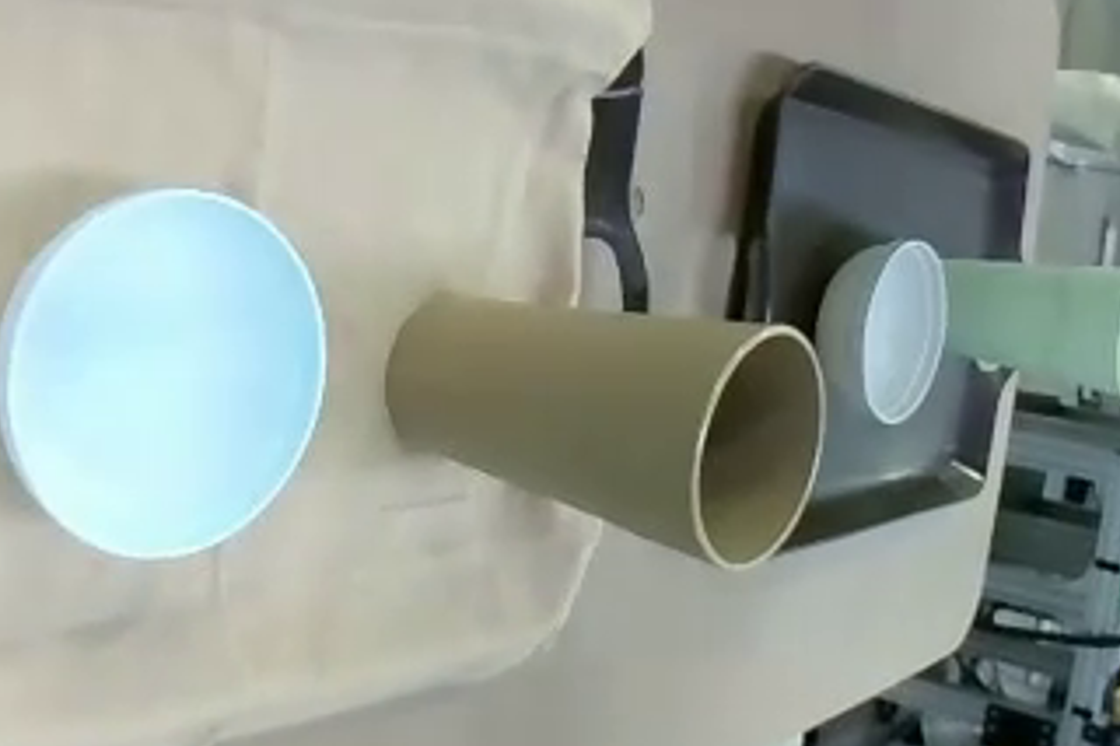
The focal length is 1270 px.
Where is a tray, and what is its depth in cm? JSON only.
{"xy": [859, 166], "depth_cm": 78.8}
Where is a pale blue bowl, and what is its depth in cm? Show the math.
Position in the image: (159, 358)
Edges: (159, 190), (159, 558)
Span in pixels = 558 - 190 = 368 px
Physical span ~ 11.4 cm
Depth = focal length * physical span / span in pixels = 1270 * 11.4 / 368 = 39.3 cm
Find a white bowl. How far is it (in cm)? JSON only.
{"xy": [883, 323], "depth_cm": 78.5}
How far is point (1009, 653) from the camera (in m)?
2.500
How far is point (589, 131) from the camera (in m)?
0.564
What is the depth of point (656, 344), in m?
0.429
